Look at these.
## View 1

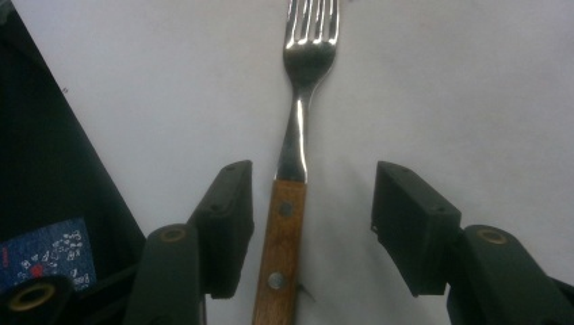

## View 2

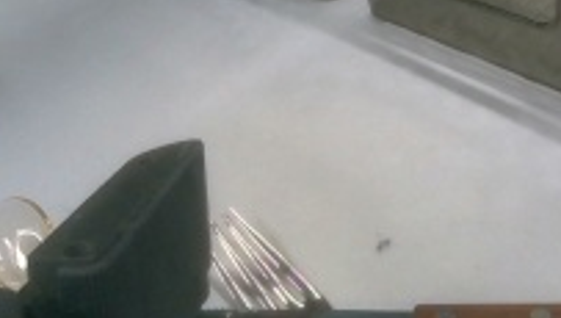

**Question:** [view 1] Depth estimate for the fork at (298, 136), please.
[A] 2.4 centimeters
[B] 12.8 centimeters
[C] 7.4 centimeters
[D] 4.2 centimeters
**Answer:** [B]

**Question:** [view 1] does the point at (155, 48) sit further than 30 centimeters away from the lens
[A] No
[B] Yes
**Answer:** [A]

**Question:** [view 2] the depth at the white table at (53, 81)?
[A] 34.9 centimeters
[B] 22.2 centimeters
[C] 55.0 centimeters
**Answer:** [A]

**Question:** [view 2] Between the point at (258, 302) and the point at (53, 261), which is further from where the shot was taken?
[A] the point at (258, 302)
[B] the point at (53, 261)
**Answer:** [A]

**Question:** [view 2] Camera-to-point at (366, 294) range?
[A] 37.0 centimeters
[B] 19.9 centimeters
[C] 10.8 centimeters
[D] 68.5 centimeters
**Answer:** [B]

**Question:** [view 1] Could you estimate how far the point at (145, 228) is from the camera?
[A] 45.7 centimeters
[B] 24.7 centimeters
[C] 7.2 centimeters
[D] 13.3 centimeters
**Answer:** [D]

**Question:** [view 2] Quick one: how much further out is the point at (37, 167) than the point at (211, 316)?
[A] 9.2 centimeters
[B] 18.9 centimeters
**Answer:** [A]

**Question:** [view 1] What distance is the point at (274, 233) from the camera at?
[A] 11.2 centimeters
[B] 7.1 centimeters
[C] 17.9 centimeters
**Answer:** [A]

